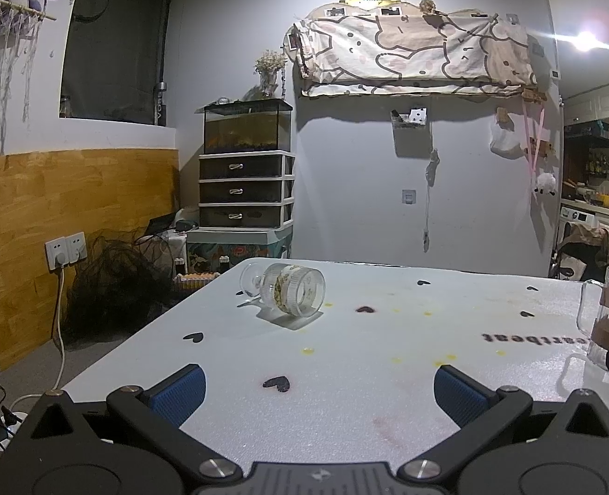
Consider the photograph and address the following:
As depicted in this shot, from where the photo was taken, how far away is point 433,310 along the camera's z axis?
21.18 inches

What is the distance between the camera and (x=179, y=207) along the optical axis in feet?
5.075

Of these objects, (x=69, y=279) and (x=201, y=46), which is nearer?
(x=69, y=279)

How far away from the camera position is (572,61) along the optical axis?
1.680 meters

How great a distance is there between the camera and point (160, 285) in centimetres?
96.0

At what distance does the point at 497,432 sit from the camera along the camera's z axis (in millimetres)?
61

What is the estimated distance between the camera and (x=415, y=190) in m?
1.322

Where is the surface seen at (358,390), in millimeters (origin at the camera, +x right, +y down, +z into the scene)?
(55, 147, 335)

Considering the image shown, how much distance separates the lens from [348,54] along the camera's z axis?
4.049 feet

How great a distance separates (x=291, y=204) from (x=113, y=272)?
28.90 inches

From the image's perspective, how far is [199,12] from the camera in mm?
1357

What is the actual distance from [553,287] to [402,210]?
2.514 feet

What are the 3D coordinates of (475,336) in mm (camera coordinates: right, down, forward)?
(243, 123, 440)

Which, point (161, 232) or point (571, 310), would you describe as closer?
point (571, 310)

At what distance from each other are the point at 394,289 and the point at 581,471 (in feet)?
2.019

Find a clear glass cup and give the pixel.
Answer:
(284, 289)

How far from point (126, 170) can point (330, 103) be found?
0.838 meters

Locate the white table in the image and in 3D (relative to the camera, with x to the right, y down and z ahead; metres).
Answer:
[390, 352], at (0.108, 0.130, 0.412)

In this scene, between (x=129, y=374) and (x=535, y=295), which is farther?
(x=535, y=295)
